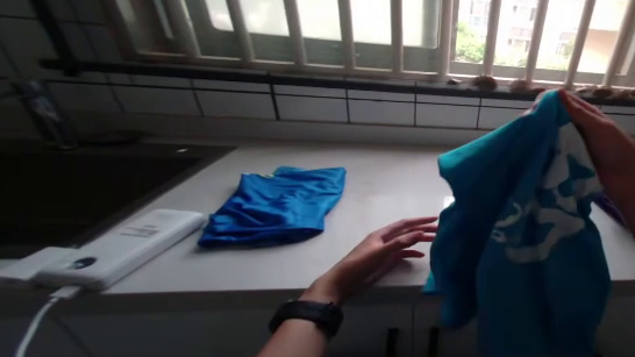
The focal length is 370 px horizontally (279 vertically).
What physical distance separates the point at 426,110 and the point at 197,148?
1.557 feet

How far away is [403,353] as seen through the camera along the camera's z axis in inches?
22.90

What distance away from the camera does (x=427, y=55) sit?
77.4 cm

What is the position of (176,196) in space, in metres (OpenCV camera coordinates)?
(-0.193, 0.033, 0.732)

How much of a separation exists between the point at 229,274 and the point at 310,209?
0.14 metres

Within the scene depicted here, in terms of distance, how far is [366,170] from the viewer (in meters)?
0.77

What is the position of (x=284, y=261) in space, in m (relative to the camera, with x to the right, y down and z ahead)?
(-0.039, 0.155, 0.614)

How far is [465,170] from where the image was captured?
0.25 metres

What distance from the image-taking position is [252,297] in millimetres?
663

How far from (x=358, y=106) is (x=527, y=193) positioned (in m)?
0.67

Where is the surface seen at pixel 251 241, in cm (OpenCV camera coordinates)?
(-7.8, 11.2, 60.5)

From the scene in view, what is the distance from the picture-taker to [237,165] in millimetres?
825

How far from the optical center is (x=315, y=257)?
615mm

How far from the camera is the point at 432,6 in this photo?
79.7 cm

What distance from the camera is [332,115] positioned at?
2.978 feet

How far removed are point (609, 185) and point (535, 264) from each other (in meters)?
0.13
